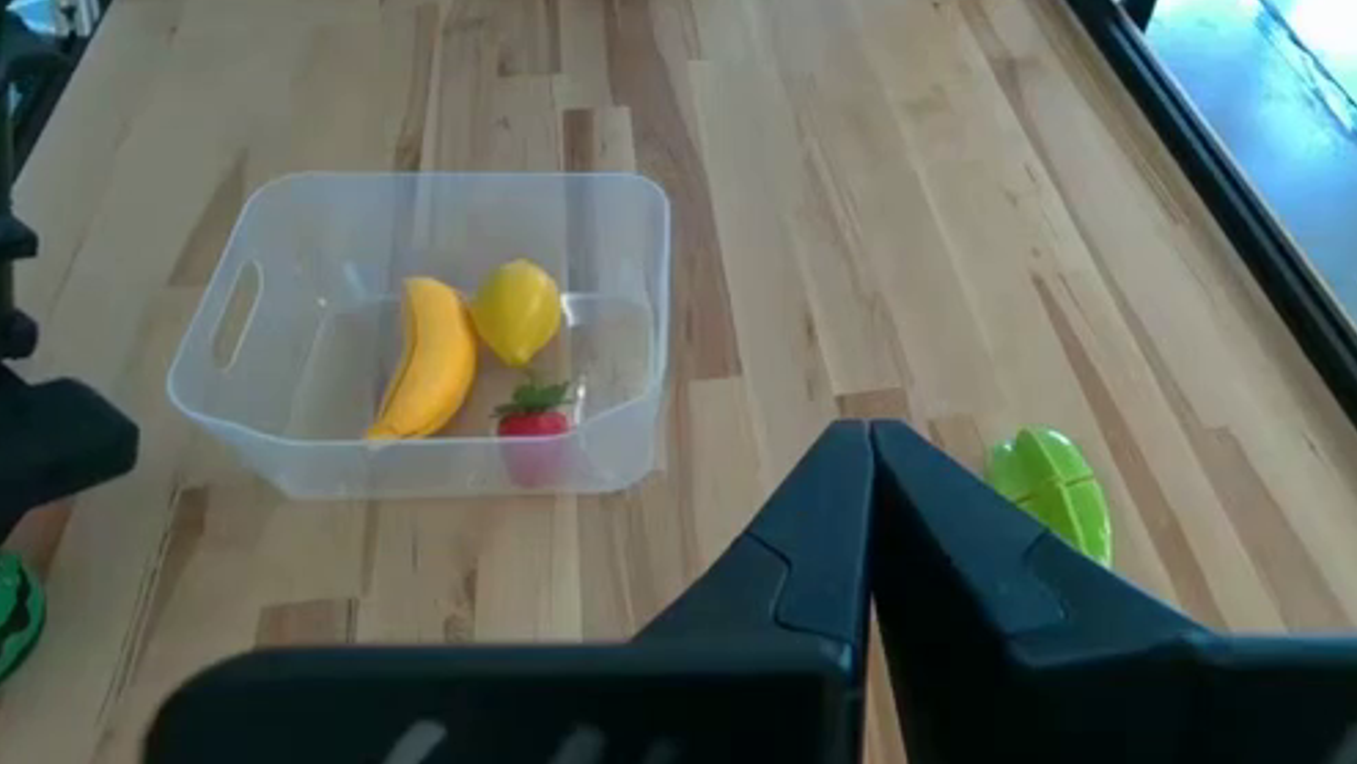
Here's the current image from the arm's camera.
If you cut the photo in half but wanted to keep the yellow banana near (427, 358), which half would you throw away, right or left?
right
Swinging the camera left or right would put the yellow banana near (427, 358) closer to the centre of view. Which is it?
left
